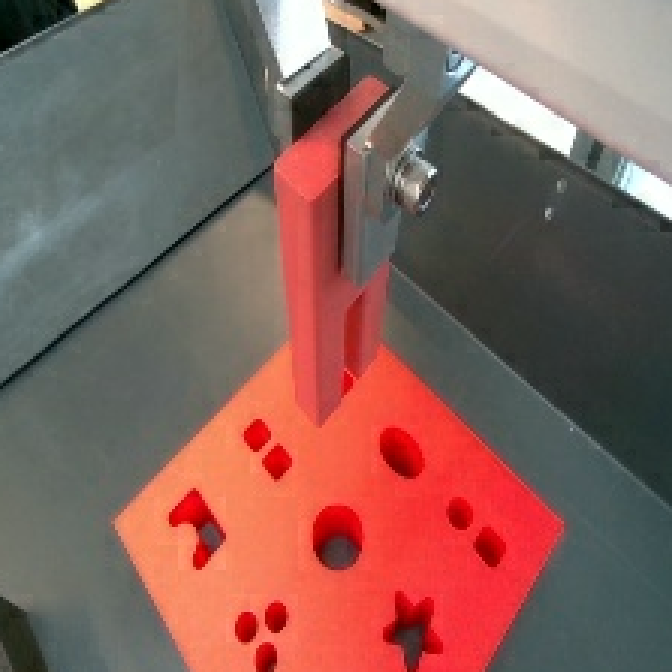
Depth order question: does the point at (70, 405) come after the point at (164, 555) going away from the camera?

yep

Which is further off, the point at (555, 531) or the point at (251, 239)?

the point at (251, 239)

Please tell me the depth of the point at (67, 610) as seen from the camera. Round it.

approximately 35cm

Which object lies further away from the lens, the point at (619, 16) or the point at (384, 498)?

the point at (384, 498)

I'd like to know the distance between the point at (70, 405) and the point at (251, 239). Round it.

approximately 23cm

